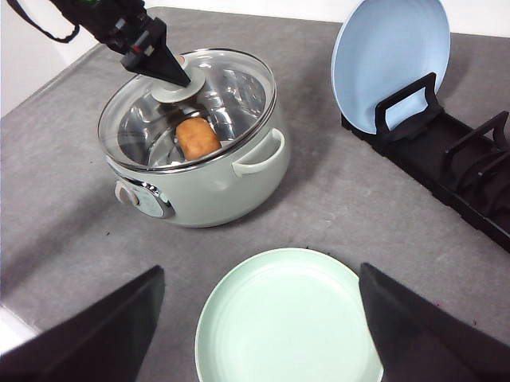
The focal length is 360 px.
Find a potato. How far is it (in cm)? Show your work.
Position in the image: (198, 137)
Endpoints: (179, 146), (212, 129)
Span in pixels = √((212 − 179)² + (146 − 129)²) = 37 px
Actual span ≈ 5.1 cm
Depth = focal length × actual span ÷ span in pixels = 360 × 5.1 ÷ 37 = 49.6 cm
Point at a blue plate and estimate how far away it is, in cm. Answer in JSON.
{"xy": [391, 63], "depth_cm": 52.2}
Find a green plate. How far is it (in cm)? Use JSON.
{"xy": [288, 318], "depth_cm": 40.6}
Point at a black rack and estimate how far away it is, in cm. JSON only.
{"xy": [446, 154], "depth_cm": 42.4}
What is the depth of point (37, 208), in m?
0.604
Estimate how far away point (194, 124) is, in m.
0.504
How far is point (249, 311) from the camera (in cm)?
41.7
